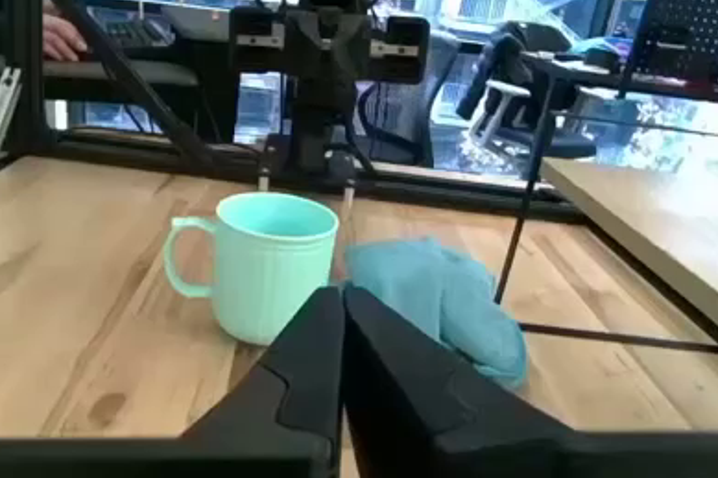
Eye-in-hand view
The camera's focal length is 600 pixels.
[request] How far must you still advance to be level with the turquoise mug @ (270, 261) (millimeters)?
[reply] That'd be 260 millimeters.
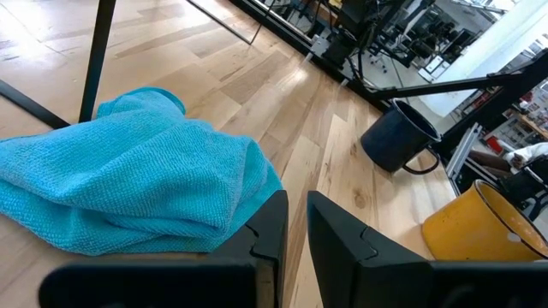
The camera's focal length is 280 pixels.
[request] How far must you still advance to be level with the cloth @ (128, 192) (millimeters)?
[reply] That'd be 45 millimeters.
